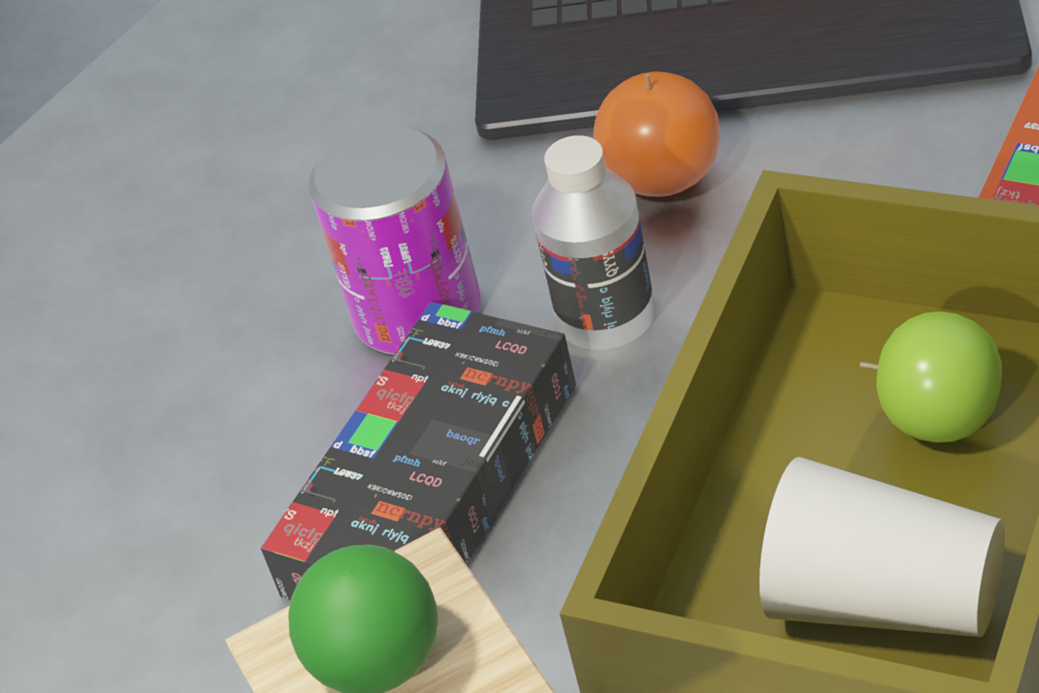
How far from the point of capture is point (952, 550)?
37.45 inches

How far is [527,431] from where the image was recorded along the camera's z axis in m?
1.11

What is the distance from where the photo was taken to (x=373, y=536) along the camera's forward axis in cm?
105.1

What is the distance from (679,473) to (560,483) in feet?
0.28

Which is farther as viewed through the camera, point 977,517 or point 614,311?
point 614,311

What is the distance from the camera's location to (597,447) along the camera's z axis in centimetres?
112.2

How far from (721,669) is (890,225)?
28.8cm

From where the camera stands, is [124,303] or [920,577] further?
[124,303]

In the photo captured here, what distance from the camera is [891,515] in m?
0.96

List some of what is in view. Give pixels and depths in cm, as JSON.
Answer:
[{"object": "can", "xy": [392, 230], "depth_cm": 112.3}, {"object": "cup", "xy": [877, 556], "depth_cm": 95.8}]

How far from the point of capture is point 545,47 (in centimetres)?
134.7

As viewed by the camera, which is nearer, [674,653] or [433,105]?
[674,653]

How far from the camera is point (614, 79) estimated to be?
1313 mm

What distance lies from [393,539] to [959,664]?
27.4 centimetres

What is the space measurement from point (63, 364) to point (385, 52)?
308 mm

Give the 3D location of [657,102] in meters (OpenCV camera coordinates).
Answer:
(0.077, -0.136, 1.206)

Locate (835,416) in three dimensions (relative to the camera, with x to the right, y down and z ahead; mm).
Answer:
(162, 36, 1105)

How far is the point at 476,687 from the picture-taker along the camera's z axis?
822 millimetres
